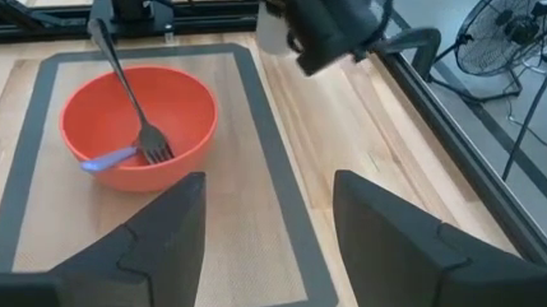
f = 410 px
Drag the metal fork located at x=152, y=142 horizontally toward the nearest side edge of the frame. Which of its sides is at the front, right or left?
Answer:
left
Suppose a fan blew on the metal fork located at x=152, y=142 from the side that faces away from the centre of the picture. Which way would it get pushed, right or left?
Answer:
right
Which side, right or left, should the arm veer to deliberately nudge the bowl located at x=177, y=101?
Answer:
left
